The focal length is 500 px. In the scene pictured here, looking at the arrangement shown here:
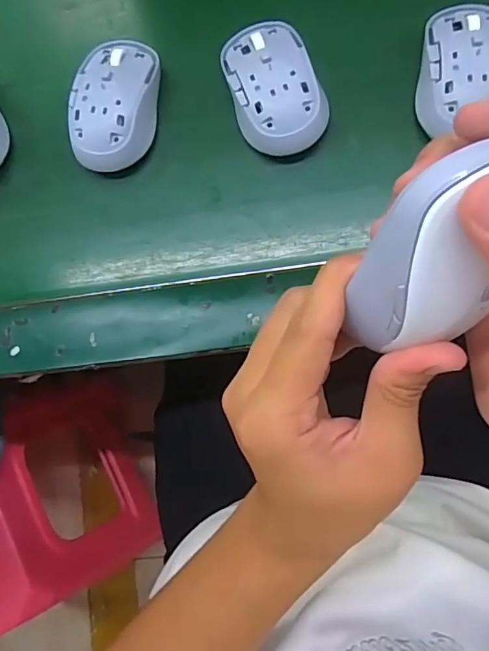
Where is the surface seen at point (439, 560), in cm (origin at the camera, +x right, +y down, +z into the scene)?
(12.9, 15.6, 33.3)

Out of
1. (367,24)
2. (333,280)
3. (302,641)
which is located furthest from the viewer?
(367,24)

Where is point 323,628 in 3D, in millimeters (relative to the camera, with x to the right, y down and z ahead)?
(49, 189, 314)

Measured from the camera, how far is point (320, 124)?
1.150 ft

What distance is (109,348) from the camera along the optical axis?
0.377 metres

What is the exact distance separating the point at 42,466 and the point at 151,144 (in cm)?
91.0

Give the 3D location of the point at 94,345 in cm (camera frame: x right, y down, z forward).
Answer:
(-11.2, 1.5, 37.6)

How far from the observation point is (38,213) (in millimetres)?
402

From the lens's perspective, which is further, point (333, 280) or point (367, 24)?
point (367, 24)

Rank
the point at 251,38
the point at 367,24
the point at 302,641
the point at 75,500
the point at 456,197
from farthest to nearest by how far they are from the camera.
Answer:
the point at 75,500 → the point at 367,24 → the point at 251,38 → the point at 302,641 → the point at 456,197

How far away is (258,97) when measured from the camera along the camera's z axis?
344 mm

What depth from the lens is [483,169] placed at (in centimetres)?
13.7

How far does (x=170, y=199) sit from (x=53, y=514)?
987 mm

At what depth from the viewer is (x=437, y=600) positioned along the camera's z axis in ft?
1.039

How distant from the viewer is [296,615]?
0.328 metres

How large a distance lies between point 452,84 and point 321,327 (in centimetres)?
23.6

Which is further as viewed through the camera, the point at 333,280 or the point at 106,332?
the point at 106,332

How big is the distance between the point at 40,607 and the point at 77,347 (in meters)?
0.492

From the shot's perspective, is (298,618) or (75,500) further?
(75,500)

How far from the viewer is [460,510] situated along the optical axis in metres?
0.406

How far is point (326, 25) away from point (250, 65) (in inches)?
5.03

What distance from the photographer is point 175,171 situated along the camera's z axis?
384mm

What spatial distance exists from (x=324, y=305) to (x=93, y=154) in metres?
0.258
